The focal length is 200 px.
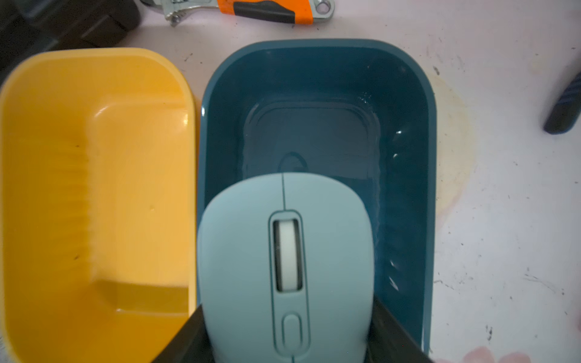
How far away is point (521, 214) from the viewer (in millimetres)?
197

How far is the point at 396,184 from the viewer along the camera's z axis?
0.175m

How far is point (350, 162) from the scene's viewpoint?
0.200 meters

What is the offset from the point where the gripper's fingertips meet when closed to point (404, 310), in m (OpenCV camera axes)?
(0.092, 0.046, 0.066)

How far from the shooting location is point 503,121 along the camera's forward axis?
0.648ft

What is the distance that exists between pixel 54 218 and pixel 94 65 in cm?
14.0

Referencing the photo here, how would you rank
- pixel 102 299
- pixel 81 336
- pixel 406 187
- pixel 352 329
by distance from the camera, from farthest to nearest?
pixel 102 299 → pixel 81 336 → pixel 406 187 → pixel 352 329

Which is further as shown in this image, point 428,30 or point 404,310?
point 428,30

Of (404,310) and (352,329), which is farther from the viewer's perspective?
(404,310)

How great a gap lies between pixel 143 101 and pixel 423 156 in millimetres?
265

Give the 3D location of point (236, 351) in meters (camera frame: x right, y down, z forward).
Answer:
(-0.015, 0.048, 0.061)

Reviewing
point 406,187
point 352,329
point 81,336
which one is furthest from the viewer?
point 81,336

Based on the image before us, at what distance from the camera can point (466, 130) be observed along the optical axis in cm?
19.9

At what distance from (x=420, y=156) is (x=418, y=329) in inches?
4.50

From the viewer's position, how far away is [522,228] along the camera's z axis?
0.197m

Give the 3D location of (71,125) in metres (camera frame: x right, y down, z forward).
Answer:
(-0.215, -0.050, 0.202)

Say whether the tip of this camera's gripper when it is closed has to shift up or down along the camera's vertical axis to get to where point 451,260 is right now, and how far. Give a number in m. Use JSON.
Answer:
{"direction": "down", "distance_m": 0.024}

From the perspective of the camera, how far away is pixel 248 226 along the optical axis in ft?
0.207

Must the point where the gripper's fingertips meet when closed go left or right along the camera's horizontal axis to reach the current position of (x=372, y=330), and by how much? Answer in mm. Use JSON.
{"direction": "right", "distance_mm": 29}

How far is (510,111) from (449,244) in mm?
134

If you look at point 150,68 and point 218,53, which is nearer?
point 150,68

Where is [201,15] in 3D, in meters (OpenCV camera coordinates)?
(-0.090, -0.160, 0.213)

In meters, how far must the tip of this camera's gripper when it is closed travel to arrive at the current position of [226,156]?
0.120

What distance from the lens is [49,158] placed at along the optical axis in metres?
0.190

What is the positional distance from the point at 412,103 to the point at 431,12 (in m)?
0.125

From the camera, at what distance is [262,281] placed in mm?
61

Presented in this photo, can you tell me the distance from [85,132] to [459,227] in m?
0.392
